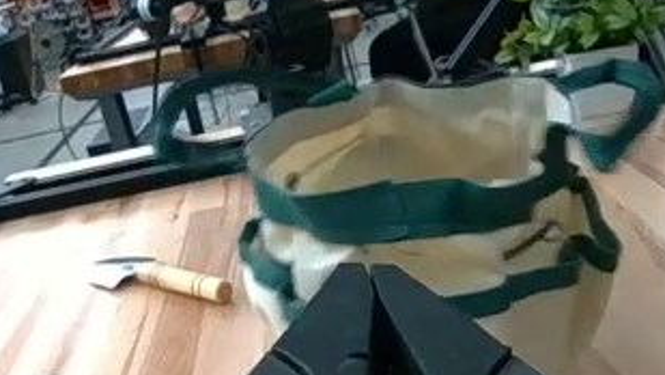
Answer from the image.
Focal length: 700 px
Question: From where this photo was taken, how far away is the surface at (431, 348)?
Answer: Roughly 7.7 centimetres.

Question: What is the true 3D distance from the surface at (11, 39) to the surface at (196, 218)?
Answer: Looks like 460.5 centimetres.

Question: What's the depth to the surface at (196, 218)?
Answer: Roughly 69.6 centimetres from the viewpoint.

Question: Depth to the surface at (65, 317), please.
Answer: Depth: 54.8 centimetres.

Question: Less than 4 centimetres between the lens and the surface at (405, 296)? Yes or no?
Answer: no

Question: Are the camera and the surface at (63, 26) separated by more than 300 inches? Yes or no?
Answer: no

